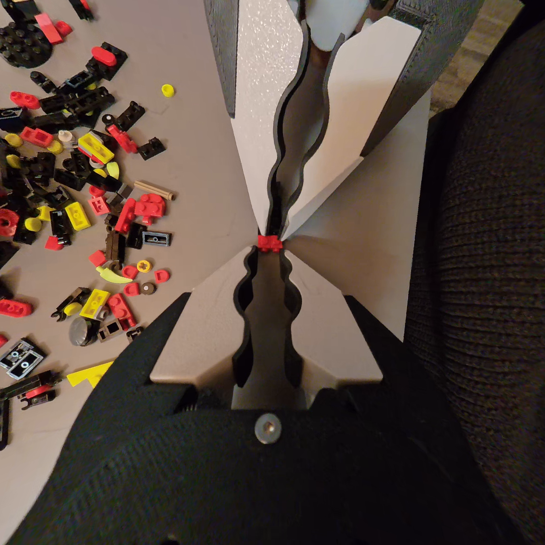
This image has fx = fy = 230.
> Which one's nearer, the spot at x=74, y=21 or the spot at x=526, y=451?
The spot at x=526, y=451 is closer to the camera.
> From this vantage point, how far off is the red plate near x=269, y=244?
Roughly 15 cm.
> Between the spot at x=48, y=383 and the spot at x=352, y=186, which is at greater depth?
Probably the spot at x=352, y=186.
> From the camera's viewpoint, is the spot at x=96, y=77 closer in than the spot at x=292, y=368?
Nope.
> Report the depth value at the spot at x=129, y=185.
Its depth is about 15 cm.
